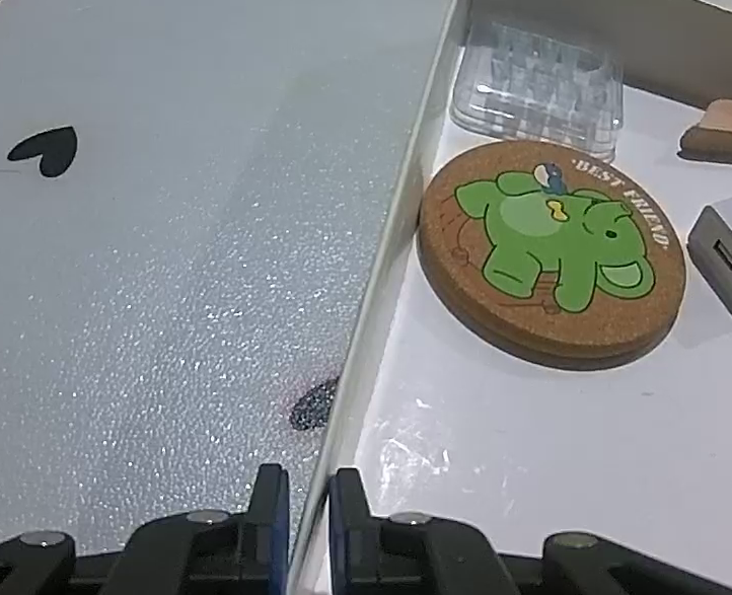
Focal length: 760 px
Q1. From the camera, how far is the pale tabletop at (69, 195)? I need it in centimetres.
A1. 25.0

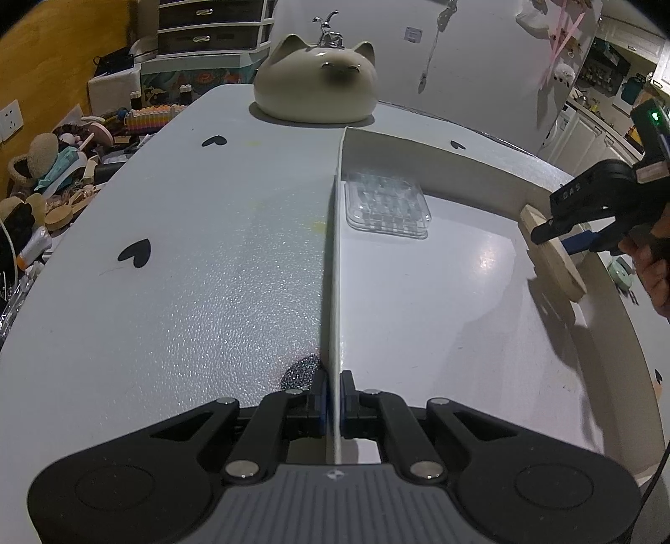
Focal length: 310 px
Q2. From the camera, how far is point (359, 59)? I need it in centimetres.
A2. 30.2

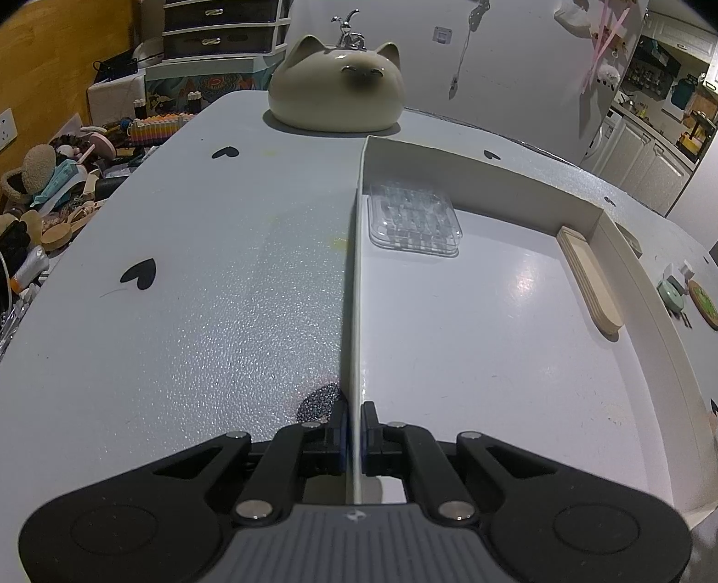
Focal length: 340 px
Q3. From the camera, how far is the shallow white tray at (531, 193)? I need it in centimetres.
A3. 29.4

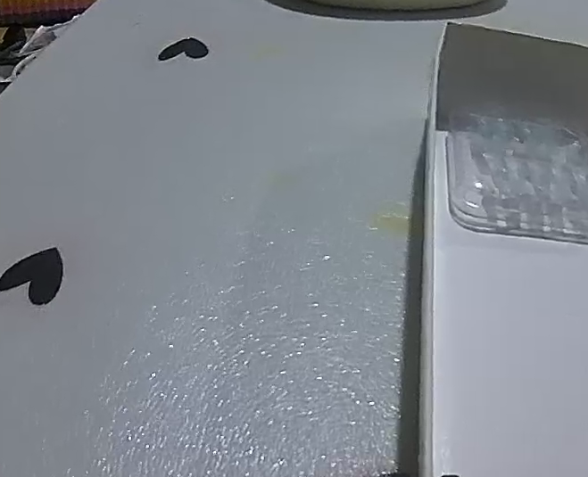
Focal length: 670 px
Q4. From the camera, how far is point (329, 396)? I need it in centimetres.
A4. 20.1

